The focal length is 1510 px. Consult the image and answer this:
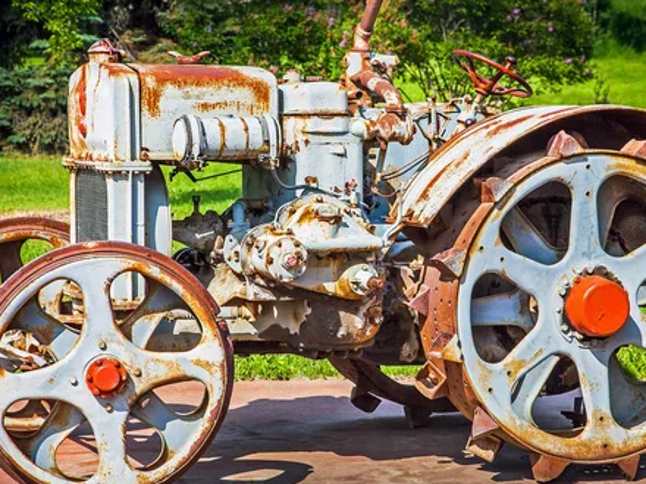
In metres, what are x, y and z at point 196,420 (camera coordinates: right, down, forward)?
(-0.49, 0.69, 5.86)

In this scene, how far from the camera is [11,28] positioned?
87.5 feet

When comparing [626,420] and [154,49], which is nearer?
[626,420]

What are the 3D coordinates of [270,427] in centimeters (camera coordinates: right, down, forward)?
(-26, 93, 758)

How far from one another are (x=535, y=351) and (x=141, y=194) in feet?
5.78

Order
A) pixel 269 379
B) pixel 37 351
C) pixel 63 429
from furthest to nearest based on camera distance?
1. pixel 269 379
2. pixel 37 351
3. pixel 63 429

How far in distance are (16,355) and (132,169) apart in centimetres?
105

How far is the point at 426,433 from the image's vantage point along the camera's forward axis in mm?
7462

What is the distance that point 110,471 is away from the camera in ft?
18.7

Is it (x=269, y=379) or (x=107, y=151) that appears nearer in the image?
(x=107, y=151)

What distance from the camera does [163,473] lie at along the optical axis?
5.73 m

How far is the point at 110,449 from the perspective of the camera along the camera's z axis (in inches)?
225

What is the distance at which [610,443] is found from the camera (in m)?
6.22

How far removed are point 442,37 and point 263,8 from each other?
376 centimetres

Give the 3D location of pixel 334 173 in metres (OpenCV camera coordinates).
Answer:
(0.05, -0.30, 6.55)

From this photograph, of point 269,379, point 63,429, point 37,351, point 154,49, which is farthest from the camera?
point 154,49

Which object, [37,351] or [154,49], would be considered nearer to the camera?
[37,351]

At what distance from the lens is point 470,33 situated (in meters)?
18.9

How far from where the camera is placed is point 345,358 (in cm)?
722

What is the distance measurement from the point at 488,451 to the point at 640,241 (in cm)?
128

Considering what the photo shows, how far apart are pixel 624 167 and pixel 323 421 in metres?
2.31

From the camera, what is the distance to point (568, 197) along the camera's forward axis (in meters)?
6.72

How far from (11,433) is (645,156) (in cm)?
283
